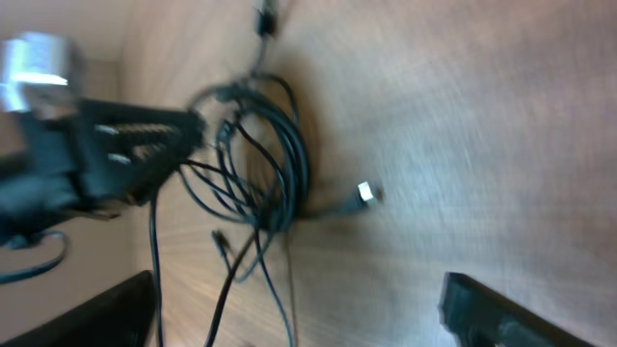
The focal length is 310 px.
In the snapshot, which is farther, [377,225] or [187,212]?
[187,212]

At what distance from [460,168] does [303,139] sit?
0.105 metres

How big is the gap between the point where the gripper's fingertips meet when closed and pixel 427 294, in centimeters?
7.6

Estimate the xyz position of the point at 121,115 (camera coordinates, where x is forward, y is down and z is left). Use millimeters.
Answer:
(205, -38, 121)

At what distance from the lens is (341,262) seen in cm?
18.5

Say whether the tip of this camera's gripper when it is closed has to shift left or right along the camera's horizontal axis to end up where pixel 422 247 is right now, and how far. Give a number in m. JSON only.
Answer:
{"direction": "right", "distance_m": 0.054}

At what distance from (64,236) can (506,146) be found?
0.907m

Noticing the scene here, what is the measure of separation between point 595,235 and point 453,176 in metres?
0.048

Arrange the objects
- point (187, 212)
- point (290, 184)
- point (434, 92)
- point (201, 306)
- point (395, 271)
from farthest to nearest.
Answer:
point (187, 212) > point (201, 306) > point (290, 184) > point (395, 271) > point (434, 92)

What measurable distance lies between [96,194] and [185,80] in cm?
25.1

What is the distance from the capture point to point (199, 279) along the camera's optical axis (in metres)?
0.386

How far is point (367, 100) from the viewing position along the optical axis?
16.5 centimetres

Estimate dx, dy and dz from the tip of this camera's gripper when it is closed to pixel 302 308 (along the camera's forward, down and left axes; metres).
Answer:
(0.123, 0.060, 0.002)

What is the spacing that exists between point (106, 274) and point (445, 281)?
874 mm

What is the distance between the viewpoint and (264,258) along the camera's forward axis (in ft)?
0.841

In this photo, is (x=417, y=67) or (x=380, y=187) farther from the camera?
(x=380, y=187)

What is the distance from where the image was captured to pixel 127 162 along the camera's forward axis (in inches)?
7.79

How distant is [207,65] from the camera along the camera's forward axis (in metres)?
0.336

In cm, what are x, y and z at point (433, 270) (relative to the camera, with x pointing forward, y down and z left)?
(13.9, 4.4, -5.7)

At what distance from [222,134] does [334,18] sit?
142 millimetres

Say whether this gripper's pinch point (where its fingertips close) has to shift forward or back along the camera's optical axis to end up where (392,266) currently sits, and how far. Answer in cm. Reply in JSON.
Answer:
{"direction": "forward", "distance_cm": 6.2}

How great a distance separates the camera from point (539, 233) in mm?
107

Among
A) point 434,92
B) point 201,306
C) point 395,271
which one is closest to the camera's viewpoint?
point 434,92

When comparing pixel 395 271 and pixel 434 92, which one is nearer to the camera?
pixel 434 92

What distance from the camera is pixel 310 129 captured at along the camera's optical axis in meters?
0.203

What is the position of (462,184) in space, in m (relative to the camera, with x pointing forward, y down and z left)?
(0.128, 0.005, -0.064)

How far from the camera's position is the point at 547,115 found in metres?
0.104
